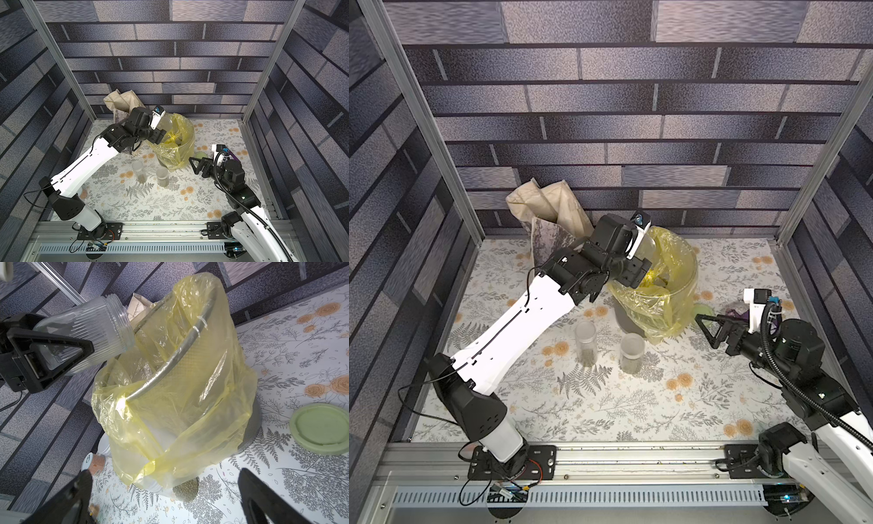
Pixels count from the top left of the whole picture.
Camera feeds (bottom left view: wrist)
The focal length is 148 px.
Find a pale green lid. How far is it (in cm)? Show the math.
Position in the image: (325, 432)
Edges: (324, 403), (324, 455)
Size in pixels = 455 - 403 = 52 px
Real size ≈ 8.2 cm
Depth = focal length · real size / size in pixels = 148 · 8.2 / 52 = 23.3 cm
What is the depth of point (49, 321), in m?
0.185
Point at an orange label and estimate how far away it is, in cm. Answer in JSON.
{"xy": [94, 461], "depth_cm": 60.6}
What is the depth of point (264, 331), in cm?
44.3
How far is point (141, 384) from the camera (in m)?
0.169
